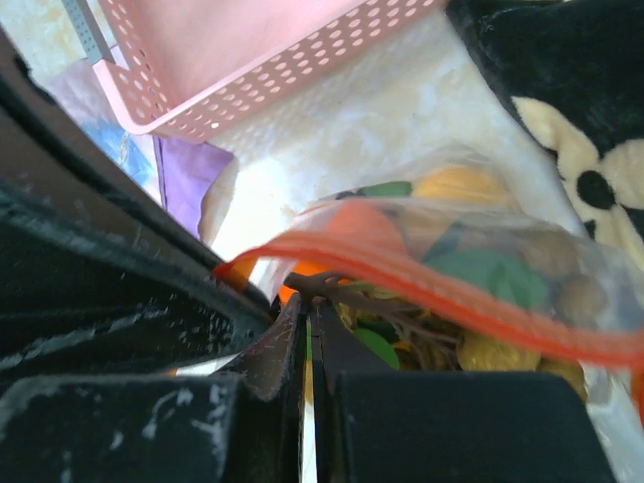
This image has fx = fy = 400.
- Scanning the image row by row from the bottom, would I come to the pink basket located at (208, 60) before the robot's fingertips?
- No.
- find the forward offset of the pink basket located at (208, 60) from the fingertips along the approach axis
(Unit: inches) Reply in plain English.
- Roughly 10.7in ahead of the tips.
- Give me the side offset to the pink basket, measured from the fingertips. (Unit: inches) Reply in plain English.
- My estimate is 3.8in to the left.
